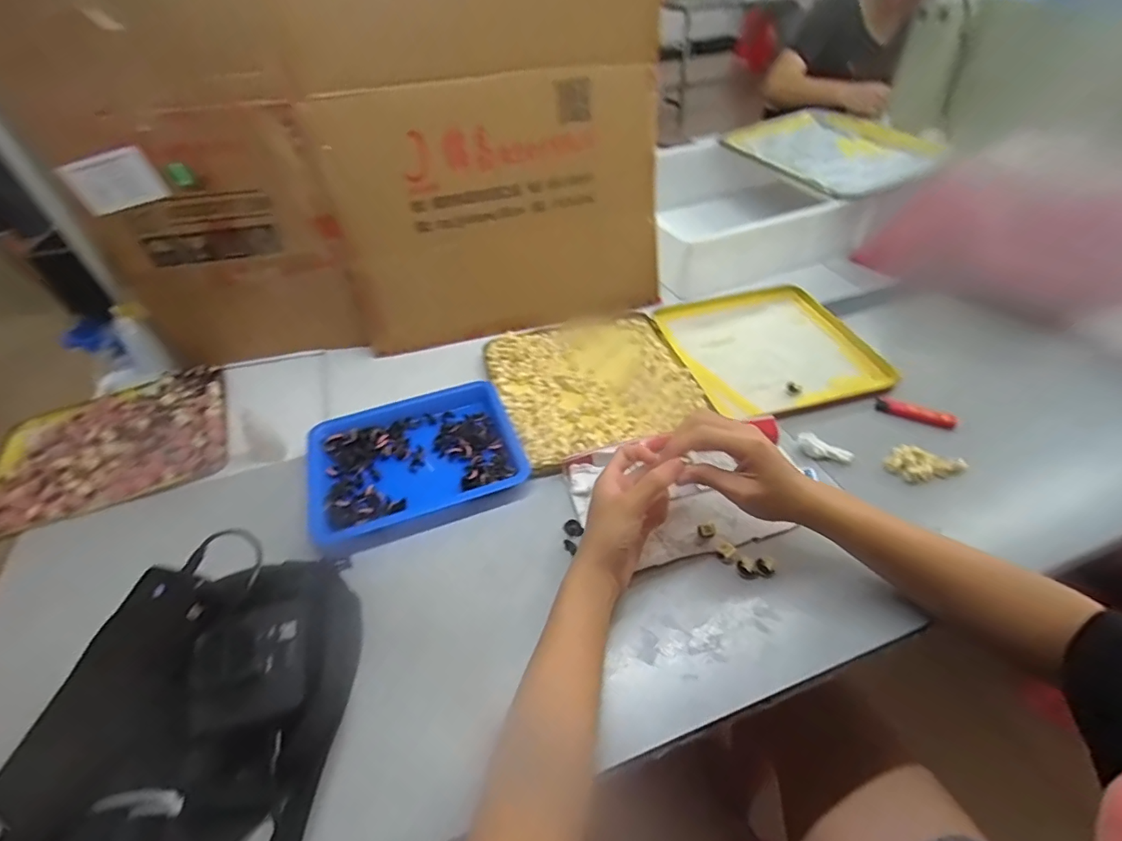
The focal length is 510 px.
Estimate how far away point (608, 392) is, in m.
0.632
